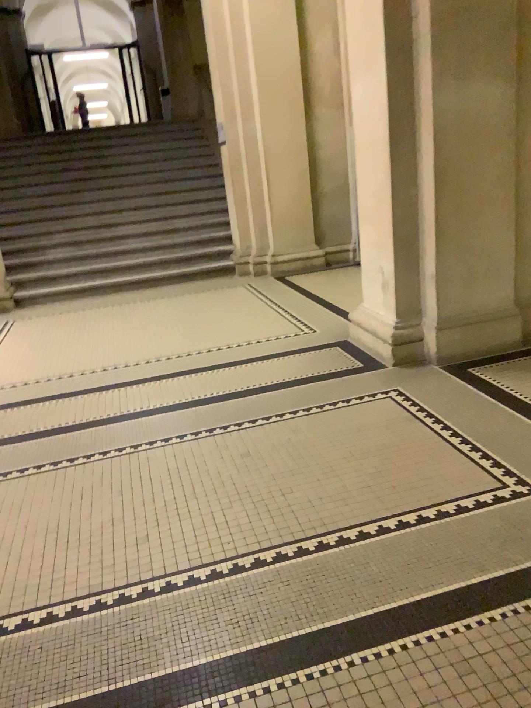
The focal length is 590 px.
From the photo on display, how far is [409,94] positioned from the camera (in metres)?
3.42

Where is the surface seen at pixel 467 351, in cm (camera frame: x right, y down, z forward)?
(129, 3, 373)

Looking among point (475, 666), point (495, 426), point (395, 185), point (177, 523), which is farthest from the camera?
point (395, 185)

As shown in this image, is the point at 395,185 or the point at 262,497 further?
the point at 395,185

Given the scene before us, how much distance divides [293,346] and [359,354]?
0.56m

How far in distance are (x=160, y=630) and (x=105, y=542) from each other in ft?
1.86

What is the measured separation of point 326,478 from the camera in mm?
2582

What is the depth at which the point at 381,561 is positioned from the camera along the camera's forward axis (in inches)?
79.5

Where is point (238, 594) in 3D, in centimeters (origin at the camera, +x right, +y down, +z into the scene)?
(-9, 82, 194)

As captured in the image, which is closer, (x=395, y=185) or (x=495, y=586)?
(x=495, y=586)

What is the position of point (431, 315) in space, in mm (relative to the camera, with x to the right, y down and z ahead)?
(1033, -191, 3639)

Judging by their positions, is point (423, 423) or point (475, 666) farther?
point (423, 423)

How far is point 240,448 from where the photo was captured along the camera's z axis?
2955 mm

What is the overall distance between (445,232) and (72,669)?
294cm

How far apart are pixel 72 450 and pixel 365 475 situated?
1.55 metres

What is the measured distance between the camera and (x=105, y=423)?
340cm

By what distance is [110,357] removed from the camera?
15.1ft

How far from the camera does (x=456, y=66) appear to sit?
3277mm

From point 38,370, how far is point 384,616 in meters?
3.42

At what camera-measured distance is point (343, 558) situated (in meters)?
2.06

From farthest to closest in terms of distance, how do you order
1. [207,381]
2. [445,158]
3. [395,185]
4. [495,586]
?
1. [207,381]
2. [395,185]
3. [445,158]
4. [495,586]

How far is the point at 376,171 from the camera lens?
3.71 m

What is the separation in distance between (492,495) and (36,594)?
5.68 feet
